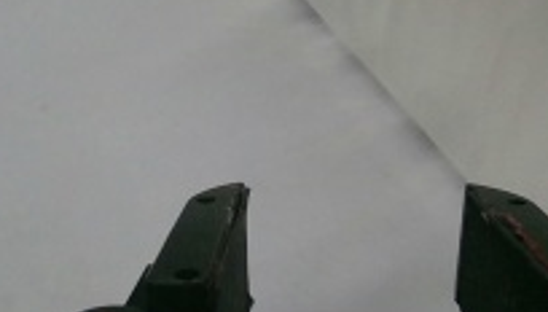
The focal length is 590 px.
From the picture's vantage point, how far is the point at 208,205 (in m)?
0.099

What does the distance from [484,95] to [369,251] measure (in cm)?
5.7

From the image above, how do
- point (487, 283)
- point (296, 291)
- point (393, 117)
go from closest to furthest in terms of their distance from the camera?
point (487, 283)
point (296, 291)
point (393, 117)

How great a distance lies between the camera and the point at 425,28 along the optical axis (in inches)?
7.09

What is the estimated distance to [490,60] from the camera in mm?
158

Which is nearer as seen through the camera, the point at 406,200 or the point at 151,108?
the point at 406,200

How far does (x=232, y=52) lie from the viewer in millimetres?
239

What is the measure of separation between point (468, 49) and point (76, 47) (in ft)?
0.511

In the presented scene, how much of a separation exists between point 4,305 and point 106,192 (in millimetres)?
46

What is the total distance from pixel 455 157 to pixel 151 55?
4.93 inches

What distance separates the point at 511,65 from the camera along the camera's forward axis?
0.151m

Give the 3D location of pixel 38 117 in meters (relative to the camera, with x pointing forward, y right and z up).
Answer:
(0.217, -0.085, 0.014)

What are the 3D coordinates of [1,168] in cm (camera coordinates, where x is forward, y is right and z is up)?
(20.2, -9.2, -0.4)

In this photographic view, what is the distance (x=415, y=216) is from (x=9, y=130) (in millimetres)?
145

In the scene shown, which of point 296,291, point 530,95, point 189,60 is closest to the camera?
point 530,95

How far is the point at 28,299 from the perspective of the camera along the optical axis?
0.169m

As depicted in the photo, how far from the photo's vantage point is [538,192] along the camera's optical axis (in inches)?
6.22

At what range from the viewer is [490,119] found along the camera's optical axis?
0.167 meters

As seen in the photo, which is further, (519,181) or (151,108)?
(151,108)

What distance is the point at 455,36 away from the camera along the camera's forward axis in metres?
0.169

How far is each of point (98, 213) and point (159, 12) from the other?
0.105 m

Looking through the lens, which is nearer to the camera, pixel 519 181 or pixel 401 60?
pixel 519 181

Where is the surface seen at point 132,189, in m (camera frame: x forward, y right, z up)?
(0.195, -0.046, -0.011)
